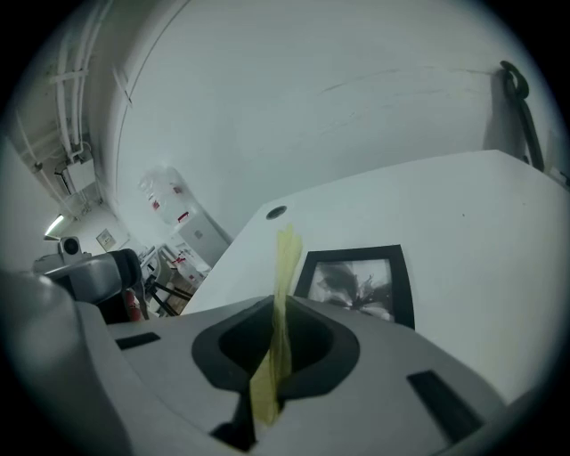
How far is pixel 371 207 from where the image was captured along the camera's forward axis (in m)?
0.21

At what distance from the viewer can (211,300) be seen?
0.21 metres

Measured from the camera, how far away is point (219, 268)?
0.29 metres

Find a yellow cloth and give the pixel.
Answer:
(285,258)

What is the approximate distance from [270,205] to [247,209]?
462 mm

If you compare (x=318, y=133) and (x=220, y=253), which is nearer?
(x=318, y=133)

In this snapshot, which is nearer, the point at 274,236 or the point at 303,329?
the point at 303,329

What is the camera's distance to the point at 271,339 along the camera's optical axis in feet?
0.31

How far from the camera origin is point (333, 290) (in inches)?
5.01

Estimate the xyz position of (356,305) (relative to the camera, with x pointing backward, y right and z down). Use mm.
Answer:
(-104, 67, 69)

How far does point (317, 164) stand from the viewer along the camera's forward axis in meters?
0.59

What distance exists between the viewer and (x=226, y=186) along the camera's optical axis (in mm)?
819

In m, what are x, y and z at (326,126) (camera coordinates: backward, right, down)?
(-0.472, 0.182, -0.437)

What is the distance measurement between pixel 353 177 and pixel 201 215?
1124 millimetres

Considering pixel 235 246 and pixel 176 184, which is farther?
pixel 176 184

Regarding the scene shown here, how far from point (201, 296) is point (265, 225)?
0.23 m

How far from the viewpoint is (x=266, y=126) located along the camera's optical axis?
1.758 feet

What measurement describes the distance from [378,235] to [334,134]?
1.744ft
